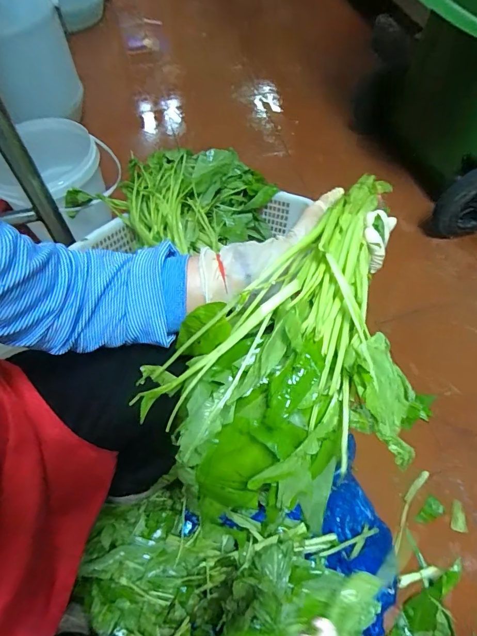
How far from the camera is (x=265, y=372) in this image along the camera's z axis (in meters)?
0.276

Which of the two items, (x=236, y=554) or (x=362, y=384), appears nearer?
(x=362, y=384)

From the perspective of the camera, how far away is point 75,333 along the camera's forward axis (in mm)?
334

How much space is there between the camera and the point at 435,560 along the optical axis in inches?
24.41

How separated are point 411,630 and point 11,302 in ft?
2.244

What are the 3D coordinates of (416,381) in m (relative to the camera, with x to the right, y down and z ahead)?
(0.351, 0.126, 0.786)

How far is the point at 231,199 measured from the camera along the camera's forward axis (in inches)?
34.13

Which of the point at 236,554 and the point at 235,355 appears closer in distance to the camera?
the point at 235,355

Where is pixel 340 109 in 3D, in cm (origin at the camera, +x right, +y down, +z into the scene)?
(35.1, -71.8, 137.4)

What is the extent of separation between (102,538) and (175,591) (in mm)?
128

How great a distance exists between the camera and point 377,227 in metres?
0.360

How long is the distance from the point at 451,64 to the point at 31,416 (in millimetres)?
1271

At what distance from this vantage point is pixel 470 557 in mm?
621

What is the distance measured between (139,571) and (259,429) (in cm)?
41.5

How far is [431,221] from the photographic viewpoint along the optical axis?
35.84 inches

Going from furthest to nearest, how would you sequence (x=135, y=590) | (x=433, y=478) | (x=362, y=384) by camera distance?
(x=433, y=478)
(x=135, y=590)
(x=362, y=384)

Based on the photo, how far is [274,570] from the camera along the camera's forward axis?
0.557 metres

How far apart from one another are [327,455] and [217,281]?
16.7 centimetres

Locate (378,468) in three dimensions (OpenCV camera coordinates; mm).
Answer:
(242, 262, 691)

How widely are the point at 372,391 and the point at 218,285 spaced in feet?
0.503

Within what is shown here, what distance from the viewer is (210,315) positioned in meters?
0.305

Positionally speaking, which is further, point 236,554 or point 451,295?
point 451,295

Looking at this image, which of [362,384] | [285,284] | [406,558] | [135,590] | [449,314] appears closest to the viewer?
[362,384]
